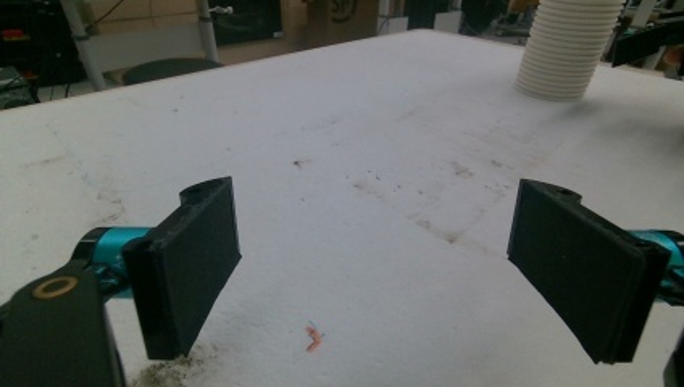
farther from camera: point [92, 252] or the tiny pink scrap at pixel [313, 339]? The tiny pink scrap at pixel [313, 339], I'd say.
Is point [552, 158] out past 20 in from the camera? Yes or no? no
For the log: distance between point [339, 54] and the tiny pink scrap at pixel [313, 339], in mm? approx 446 mm
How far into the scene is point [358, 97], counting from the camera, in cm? Depth: 37.1 cm.
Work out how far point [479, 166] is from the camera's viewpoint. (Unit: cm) Its depth is about 26.9 cm.
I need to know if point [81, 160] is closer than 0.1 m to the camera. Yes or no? no
